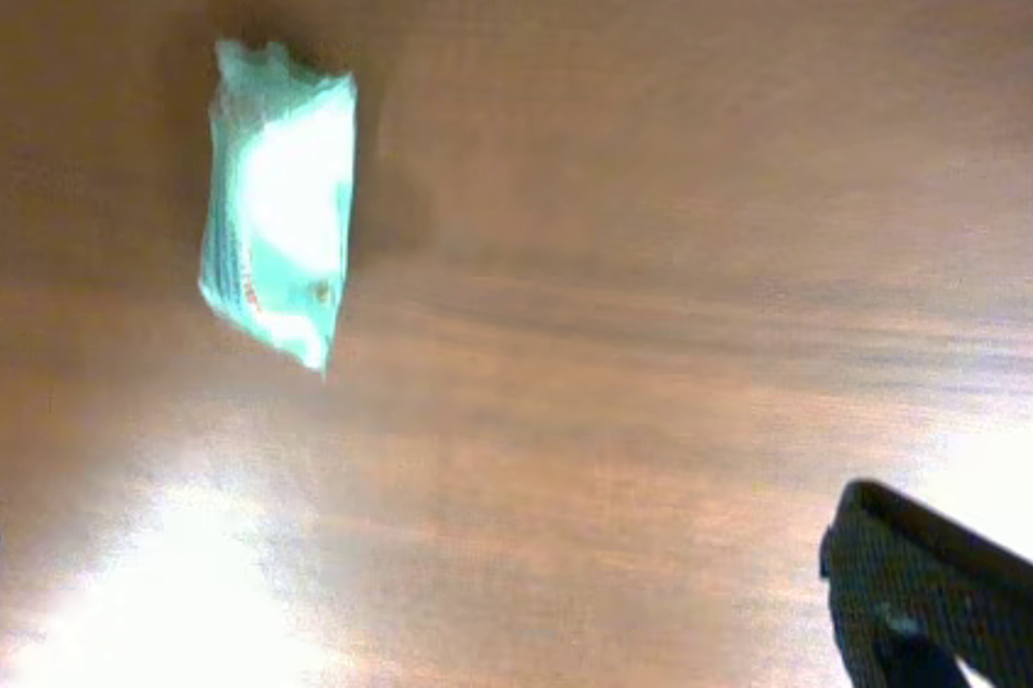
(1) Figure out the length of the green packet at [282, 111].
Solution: 4.5 in.
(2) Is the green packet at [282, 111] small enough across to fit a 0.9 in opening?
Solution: No.
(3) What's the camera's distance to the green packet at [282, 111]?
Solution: 10.9 in.
